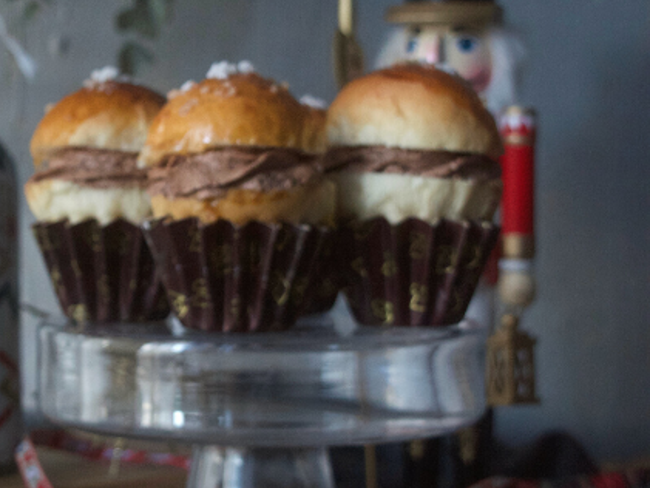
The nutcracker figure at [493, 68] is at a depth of 84.1 cm.
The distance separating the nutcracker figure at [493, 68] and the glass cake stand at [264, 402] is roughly 31.4 cm.
